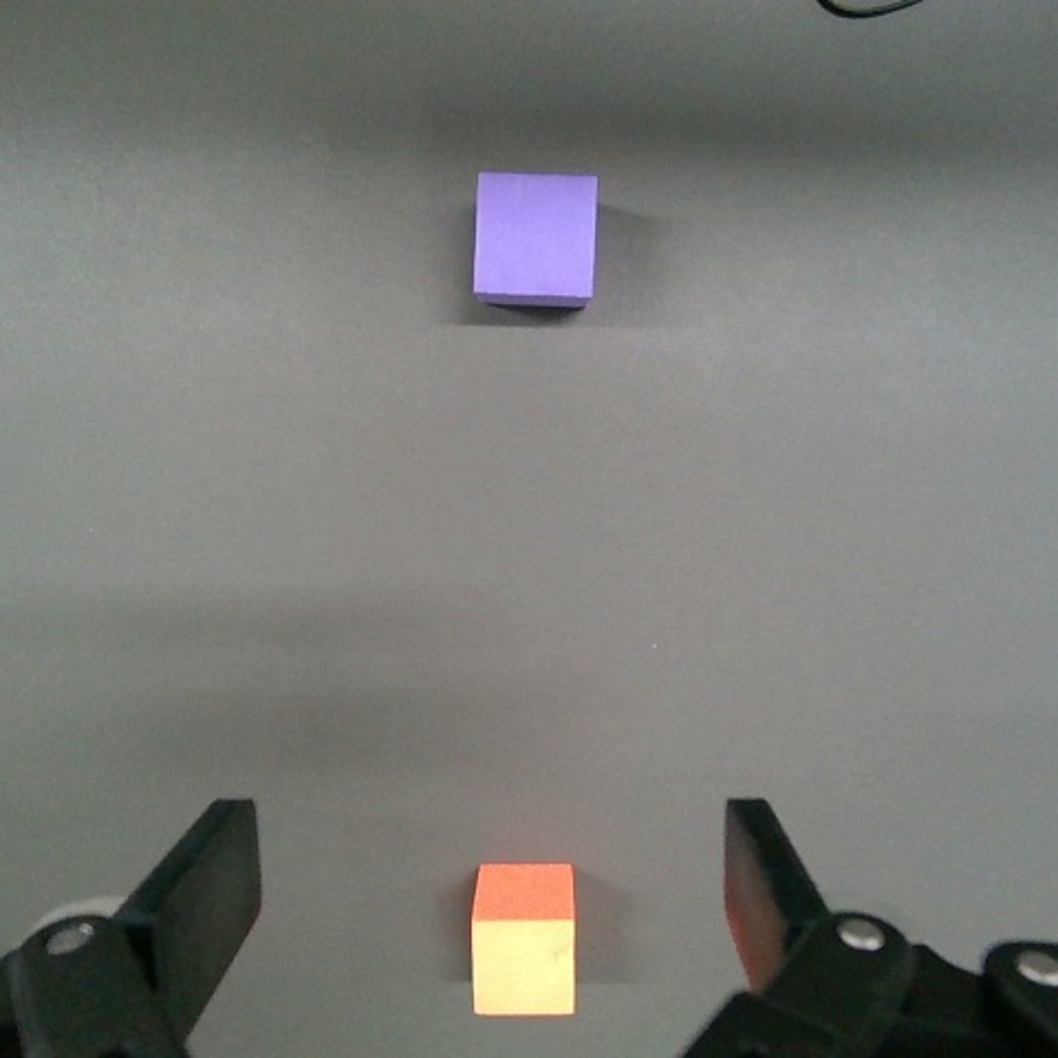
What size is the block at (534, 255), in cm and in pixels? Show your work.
Actual span: about 6.5 cm
Edges: (533, 304), (538, 174)
Apparent span = sqrt((538 - 533)^2 + (304 - 174)^2) = 130 px
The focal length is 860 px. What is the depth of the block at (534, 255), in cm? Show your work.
Depth = focal length * actual span / apparent span = 860 * 6.5 / 130 = 43.0 cm
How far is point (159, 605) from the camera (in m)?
0.530
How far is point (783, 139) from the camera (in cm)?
48.0
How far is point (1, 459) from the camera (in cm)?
51.7
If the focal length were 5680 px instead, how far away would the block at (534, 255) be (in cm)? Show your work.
Depth = focal length * actual span / apparent span = 5680 * 6.5 / 130 = 284.0 cm
